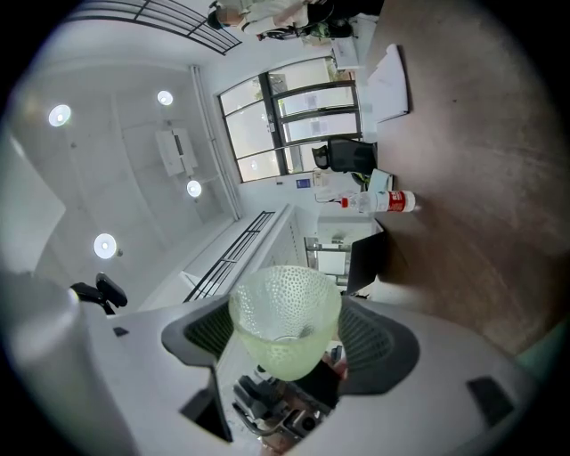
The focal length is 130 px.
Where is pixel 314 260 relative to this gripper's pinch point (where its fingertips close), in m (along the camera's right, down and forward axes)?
(1.244, 1.207, 5.634)

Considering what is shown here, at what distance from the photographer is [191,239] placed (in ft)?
13.883

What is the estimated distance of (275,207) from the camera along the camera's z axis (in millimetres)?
4842

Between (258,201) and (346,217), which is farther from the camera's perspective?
(258,201)

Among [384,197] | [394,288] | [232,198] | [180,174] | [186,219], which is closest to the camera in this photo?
[384,197]

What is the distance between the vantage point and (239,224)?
191.26 inches

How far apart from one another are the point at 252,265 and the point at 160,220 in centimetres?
335.0

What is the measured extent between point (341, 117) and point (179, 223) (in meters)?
5.905

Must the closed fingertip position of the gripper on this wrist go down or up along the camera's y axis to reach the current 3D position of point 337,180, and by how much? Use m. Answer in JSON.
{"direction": "up", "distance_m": 1.429}

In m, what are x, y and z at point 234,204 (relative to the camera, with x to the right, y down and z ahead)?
(-2.035, -1.074, 5.043)

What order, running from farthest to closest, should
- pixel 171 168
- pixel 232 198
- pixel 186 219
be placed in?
pixel 232 198
pixel 186 219
pixel 171 168

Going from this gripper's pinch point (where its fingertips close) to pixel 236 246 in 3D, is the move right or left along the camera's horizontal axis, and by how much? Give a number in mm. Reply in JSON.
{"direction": "left", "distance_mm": 1396}

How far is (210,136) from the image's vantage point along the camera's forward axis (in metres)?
3.655

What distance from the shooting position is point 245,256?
8.863 ft

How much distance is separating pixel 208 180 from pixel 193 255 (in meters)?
2.606

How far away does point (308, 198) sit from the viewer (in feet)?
13.990

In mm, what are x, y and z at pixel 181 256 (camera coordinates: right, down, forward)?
(-3501, 840, 3784)

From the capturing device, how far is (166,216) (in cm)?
335.0

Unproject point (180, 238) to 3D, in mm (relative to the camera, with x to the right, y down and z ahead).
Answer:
(-3568, 219, 3849)

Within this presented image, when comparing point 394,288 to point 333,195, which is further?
point 333,195

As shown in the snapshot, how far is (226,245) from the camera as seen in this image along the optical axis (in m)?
3.868

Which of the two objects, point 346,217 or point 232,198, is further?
point 232,198

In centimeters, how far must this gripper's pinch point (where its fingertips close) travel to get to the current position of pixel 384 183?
60.9

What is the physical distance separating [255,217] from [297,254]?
7.470 ft

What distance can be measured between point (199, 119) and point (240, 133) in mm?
1541

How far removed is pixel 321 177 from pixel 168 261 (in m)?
5.228

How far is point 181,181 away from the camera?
11.964 ft
